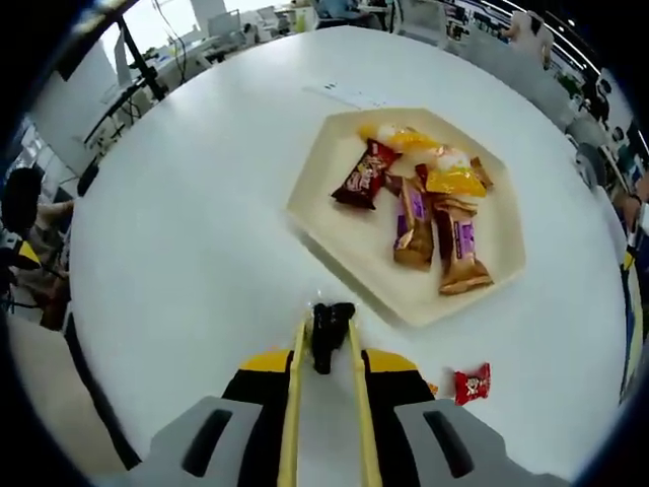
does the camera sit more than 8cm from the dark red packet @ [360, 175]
yep
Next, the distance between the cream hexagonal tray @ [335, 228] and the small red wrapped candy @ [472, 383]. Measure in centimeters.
16.2cm
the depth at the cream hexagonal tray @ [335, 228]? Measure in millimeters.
167mm
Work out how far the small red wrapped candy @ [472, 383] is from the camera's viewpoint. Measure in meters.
0.108m
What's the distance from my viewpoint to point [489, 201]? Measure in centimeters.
16.9cm
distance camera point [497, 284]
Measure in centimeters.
11.6cm
